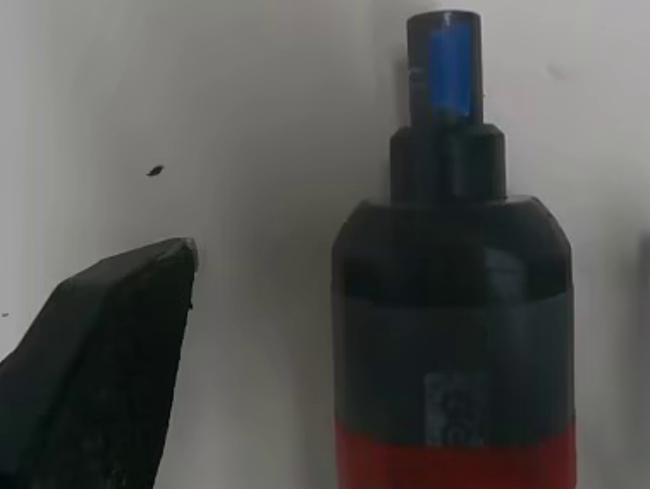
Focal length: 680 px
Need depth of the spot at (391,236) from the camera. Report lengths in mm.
86mm
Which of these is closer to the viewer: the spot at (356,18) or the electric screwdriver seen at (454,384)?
the electric screwdriver seen at (454,384)
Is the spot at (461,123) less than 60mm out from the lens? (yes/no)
no
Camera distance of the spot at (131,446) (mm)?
78mm
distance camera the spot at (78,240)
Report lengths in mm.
115mm
